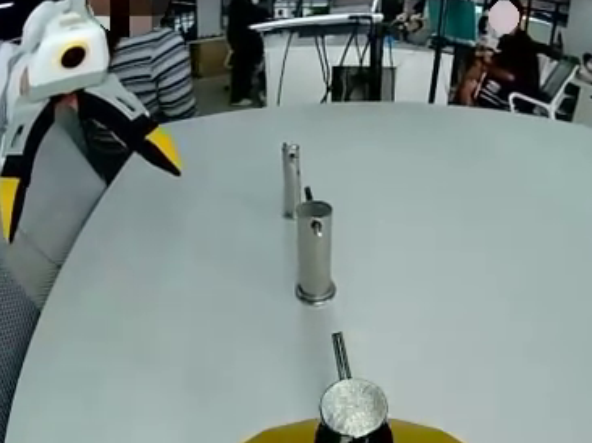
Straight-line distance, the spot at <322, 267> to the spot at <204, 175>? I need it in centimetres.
approx. 23.8 centimetres
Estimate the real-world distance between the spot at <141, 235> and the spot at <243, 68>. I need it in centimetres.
approx. 396.5 centimetres
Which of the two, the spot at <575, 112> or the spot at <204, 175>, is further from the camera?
the spot at <575, 112>
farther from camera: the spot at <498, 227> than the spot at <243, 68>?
no
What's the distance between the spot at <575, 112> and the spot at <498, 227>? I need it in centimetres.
approx. 354.1 centimetres
